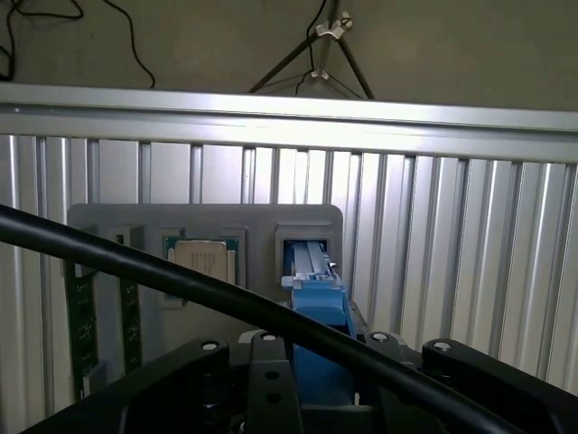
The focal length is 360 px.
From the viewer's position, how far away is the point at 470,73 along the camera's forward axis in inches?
42.62

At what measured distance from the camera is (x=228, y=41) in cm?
107.8

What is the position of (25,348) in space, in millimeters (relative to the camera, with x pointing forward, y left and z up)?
(283, 212, -103)

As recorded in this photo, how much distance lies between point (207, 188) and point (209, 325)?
0.11m

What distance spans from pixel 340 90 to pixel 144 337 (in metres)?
0.93

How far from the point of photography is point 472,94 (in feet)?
3.56

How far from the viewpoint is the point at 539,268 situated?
0.27m

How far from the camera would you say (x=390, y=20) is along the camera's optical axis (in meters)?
1.08

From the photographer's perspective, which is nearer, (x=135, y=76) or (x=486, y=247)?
(x=486, y=247)

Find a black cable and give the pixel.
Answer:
(180, 280)

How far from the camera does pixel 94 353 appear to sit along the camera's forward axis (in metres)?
0.27

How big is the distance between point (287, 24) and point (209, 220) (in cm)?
100.7

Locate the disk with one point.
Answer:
(318, 313)

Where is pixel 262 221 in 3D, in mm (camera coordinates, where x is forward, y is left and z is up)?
(263, 20, 0)

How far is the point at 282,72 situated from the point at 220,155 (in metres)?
0.86

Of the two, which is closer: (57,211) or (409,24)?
(57,211)

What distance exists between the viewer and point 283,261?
24.3 centimetres

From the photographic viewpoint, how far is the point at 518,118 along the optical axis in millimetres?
261
